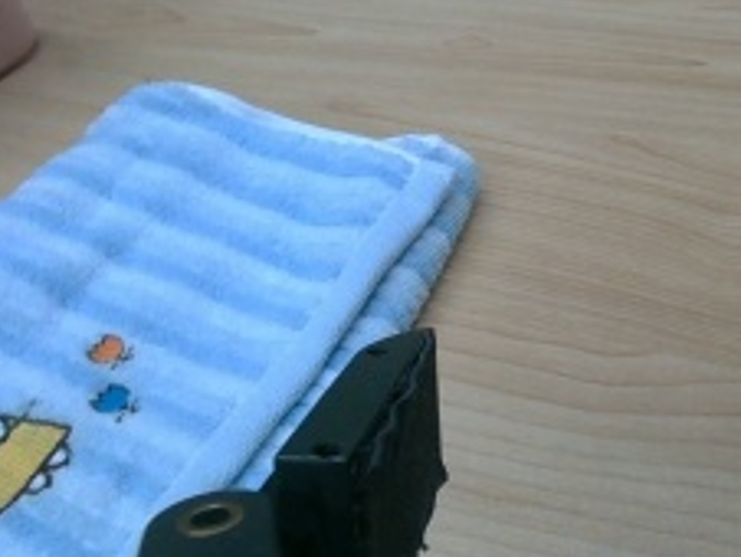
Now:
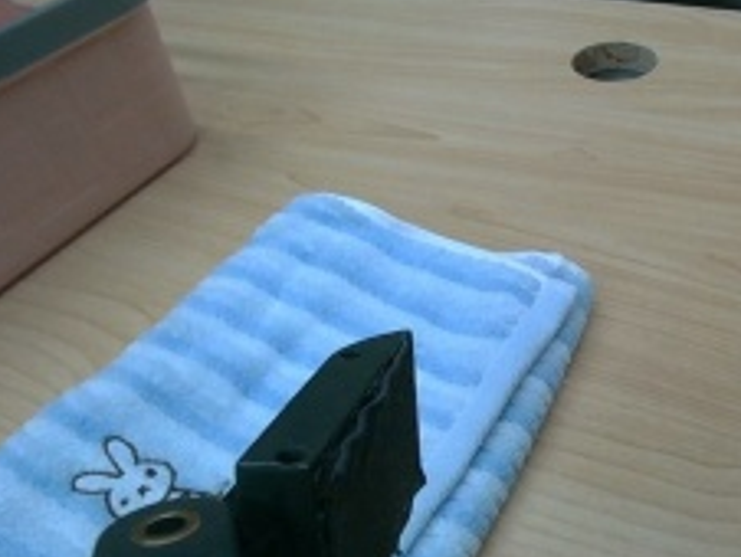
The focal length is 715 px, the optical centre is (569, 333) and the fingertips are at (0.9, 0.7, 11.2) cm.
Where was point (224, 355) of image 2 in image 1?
[36, 261]
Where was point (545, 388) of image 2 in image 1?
[417, 279]
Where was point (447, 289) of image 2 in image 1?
[309, 180]
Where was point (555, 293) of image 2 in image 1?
[430, 175]
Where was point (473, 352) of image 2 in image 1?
[334, 243]
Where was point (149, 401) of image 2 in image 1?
out of view
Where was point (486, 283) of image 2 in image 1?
[352, 169]
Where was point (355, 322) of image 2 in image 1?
[201, 221]
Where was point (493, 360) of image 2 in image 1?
[354, 251]
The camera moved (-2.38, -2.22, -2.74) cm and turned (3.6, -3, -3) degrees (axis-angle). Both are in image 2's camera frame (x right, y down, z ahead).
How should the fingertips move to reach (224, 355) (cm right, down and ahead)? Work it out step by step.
Match in image 1: (36, 261)
Lens distortion: small
Without the rotation = (36, 261) rotated by (-3.6, 3, 3) degrees = (98, 282)
Parallax in x = 98 - 224 = -126 px
Pixels from centre = 98 - 569 = -471 px
Depth = (focal length * move right - pixels from centre * move ahead) / parallax = (715 * (-2.38) - (-471) * (-2.74)) / (-126) = (-1701.7 - 1290.54) / (-126) = -2992.24 / (-126) = 23.7 cm
Right of the camera = (x - centre x) * depth / focal length = (224 - 569) * 23.7 / 715 = -11.4 cm
Down from the camera = (y - centre y) * depth / focal length = (355 - 333) * 23.7 / 715 = 0.7 cm
Offset = (right, down, depth) - fingertips = (-11.4, 0.7, 23.7) - (0.9, 0.7, 11.2) = (-12.3, 0.0, 12.5) cm
Would the fingertips close on that exact spot? no
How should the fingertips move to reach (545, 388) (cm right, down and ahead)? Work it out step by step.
Match in image 1: (417, 279)
Lens distortion: small
Without the rotation = (417, 279) rotated by (-3.6, 3, 3) degrees = (458, 318)
Parallax in x = 458 - 545 = -87 px
Pixels from centre = 458 - 569 = -111 px
Depth = (focal length * move right - pixels from centre * move ahead) / parallax = (715 * (-2.38) - (-111) * (-2.74)) / (-87) = (-1701.7 - 304.14) / (-87) = -2005.84 / (-87) = 23.1 cm
Right of the camera = (x - centre x) * depth / focal length = (545 - 569) * 23.1 / 715 = -0.8 cm
Down from the camera = (y - centre y) * depth / focal length = (388 - 333) * 23.1 / 715 = 1.8 cm
Offset = (right, down, depth) - fingertips = (-0.8, 1.8, 23.1) - (0.9, 0.7, 11.2) = (-1.7, 1.1, 11.9) cm
Would the fingertips close on that exact spot? no
